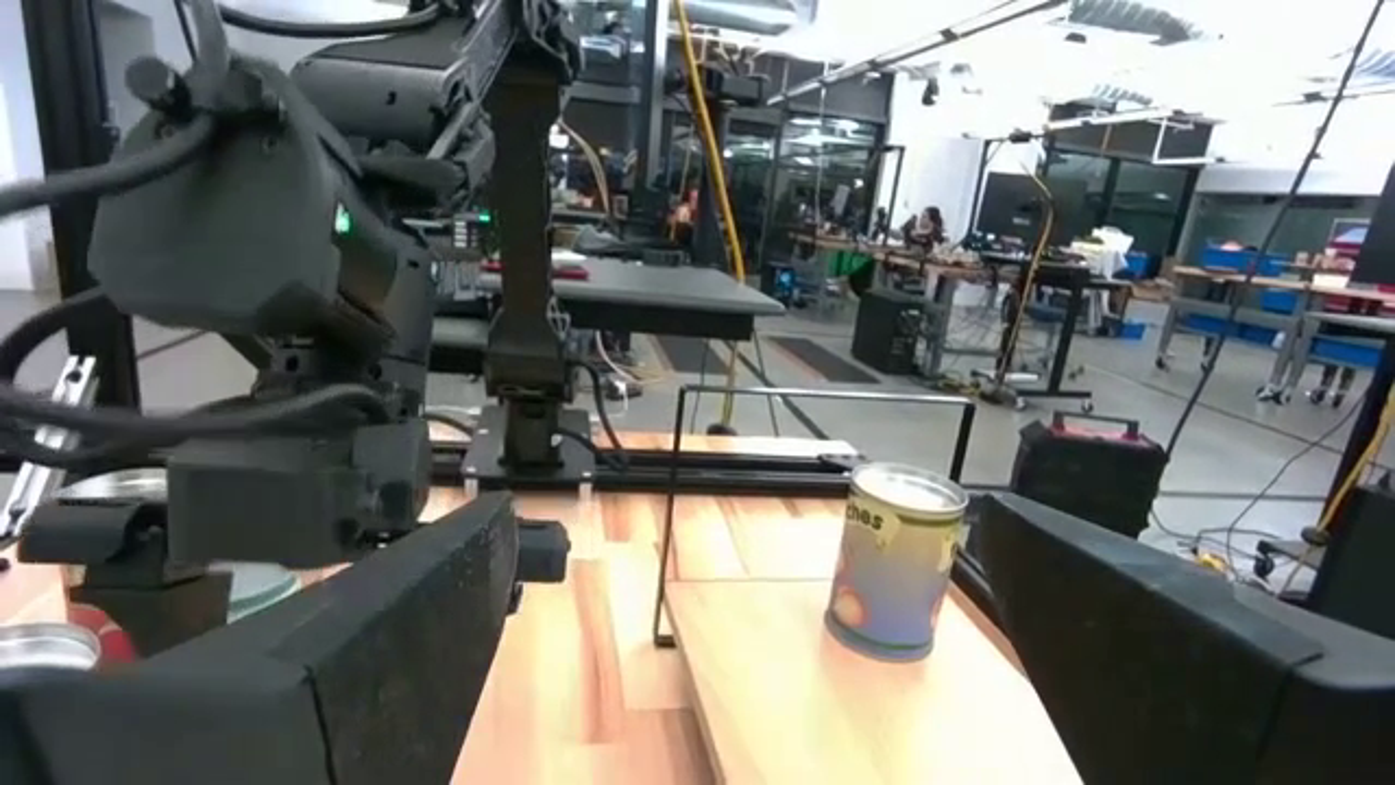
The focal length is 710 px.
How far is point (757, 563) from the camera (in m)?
0.59
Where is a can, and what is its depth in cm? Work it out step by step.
Pixel: (903, 520)
Endpoints: (876, 657), (914, 467)
Span in the image = √((914 - 876)² + (657 - 467)²) = 194 px
Real span ≈ 11.5 cm
Distance = focal length × real span / span in the image = 710 × 11.5 / 194 = 42.1 cm
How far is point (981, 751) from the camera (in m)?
0.35
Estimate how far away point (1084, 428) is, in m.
2.65
